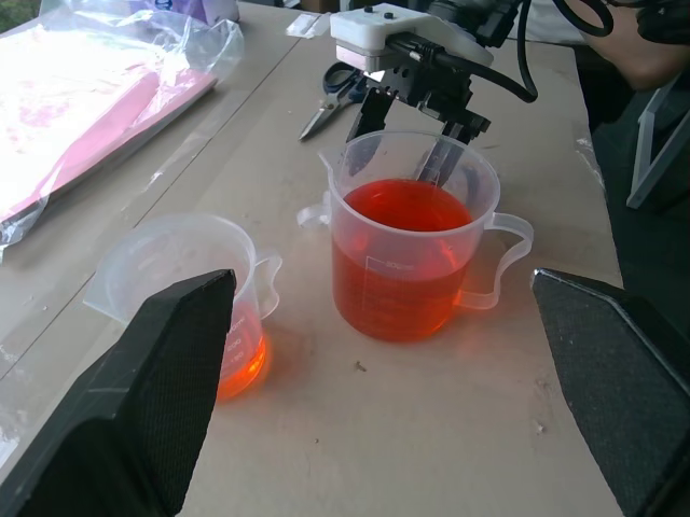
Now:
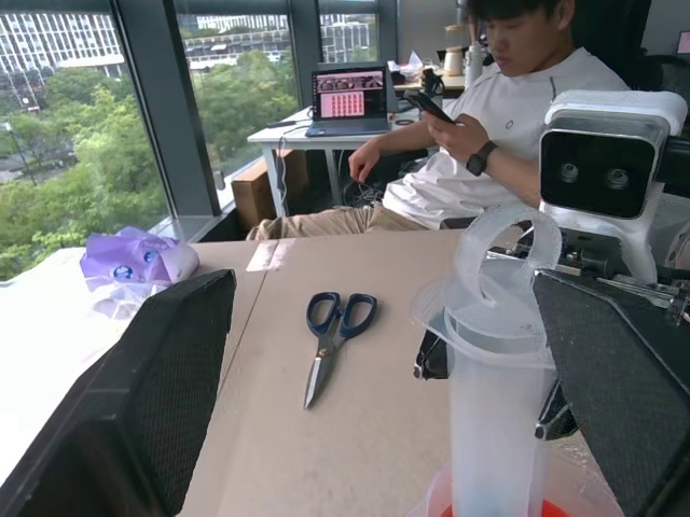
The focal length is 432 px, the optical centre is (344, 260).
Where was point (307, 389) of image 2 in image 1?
[305, 127]
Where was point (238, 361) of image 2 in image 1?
[253, 99]
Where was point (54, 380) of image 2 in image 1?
[94, 77]
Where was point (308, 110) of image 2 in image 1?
out of view
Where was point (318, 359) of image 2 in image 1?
[322, 109]
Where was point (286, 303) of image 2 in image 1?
[309, 65]
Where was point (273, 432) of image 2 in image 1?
[266, 150]
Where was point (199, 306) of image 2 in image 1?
on the gripper
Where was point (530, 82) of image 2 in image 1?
out of view
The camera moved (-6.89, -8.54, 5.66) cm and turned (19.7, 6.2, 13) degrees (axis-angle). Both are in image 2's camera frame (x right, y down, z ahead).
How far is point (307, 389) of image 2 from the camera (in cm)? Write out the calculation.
Match in image 1: (305, 127)
Lens distortion: small
Corrected for the turn = (305, 127) rotated by (-19.7, -6.2, -13) degrees = (248, 295)
Shift in y = 295 - 389 = -94 px
Pixels from centre = 295 - 260 = 35 px
Depth = (focal length * move down - pixels from centre * move ahead) / shift = (432 * (-8.54) - 35 * 5.66) / (-94) = (-3689.28 - 198.1) / (-94) = -3887.38 / (-94) = 41.4 cm
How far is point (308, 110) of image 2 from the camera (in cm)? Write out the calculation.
Match in image 1: out of view, so can't triangulate
Depth ≈ 175.0 cm
